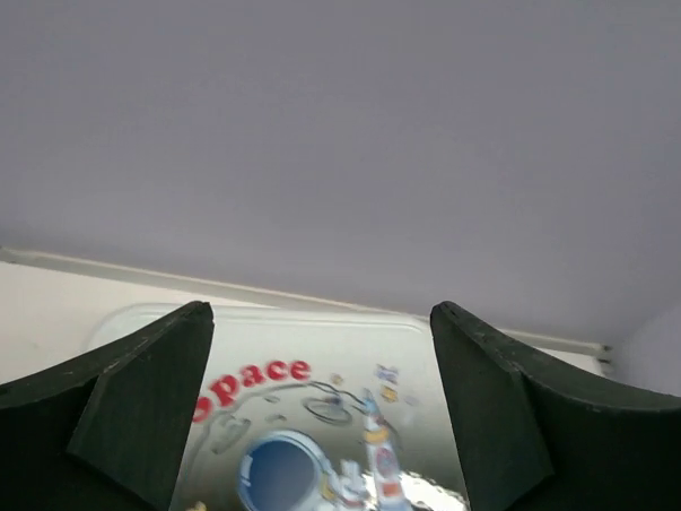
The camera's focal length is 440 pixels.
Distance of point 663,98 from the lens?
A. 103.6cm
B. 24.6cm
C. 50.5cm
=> C
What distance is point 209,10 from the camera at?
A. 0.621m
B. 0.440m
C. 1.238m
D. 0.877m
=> B
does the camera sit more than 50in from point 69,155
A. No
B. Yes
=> A
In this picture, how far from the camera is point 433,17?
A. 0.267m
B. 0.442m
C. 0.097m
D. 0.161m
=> B
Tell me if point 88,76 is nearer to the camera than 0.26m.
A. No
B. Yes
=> A
